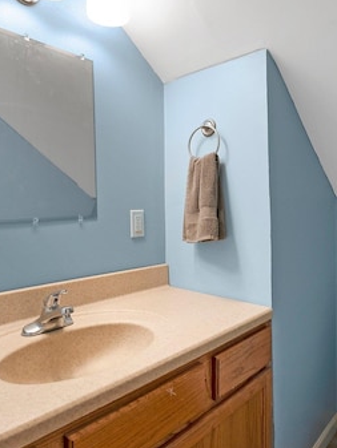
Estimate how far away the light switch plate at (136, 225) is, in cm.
153.1
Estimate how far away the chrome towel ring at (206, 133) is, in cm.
145.1
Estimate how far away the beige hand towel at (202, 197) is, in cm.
138.6
